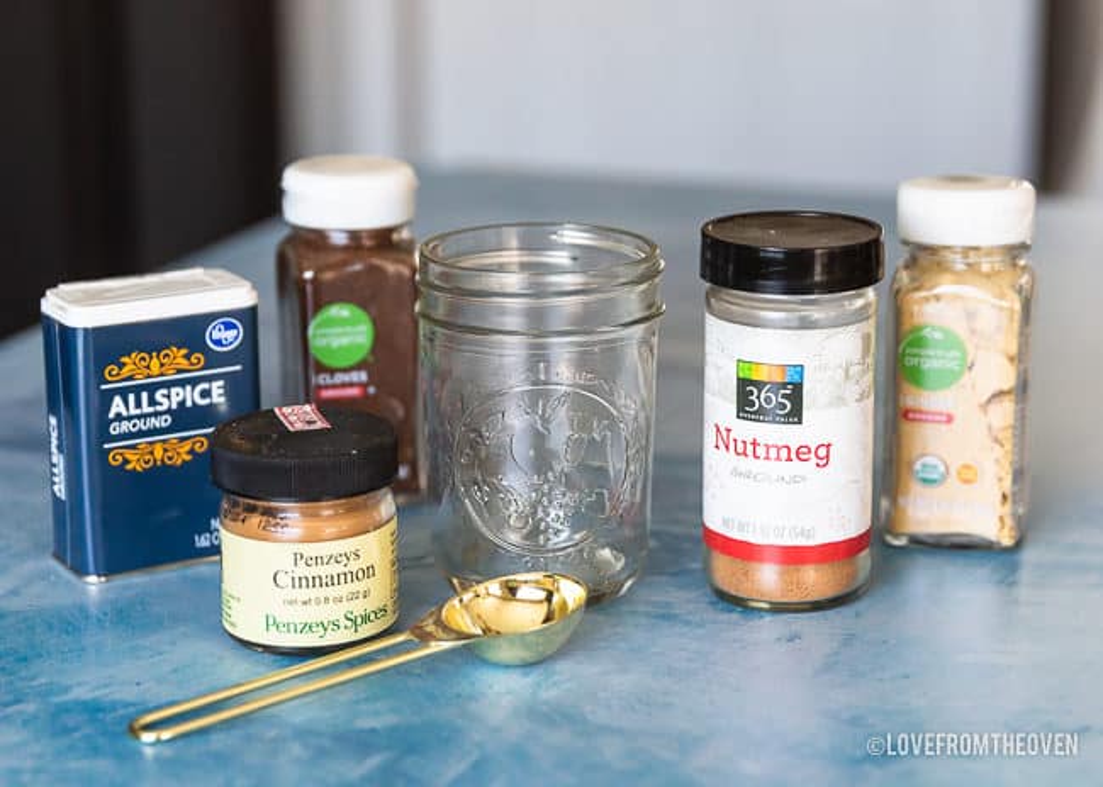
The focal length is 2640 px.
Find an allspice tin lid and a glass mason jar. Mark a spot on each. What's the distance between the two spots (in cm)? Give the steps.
Allspice tin lid: at (146, 297), depth ~ 74.5 cm
Glass mason jar: at (540, 401), depth ~ 72.7 cm
Difference in the image plane ~ 11.5 cm
Depth difference = 74.5 - 72.7 = 1.8 cm
Distance = sqrt(difference in the image plane**2 + depth difference**2) = sqrt(11.5**2 + 1.8**2) = 11.6 cm
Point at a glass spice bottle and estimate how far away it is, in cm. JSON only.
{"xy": [789, 407], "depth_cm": 70.3}
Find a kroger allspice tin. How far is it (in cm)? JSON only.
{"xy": [141, 411], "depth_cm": 74.6}
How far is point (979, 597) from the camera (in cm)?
74.0
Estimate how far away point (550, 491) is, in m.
0.730
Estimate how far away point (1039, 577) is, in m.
0.753
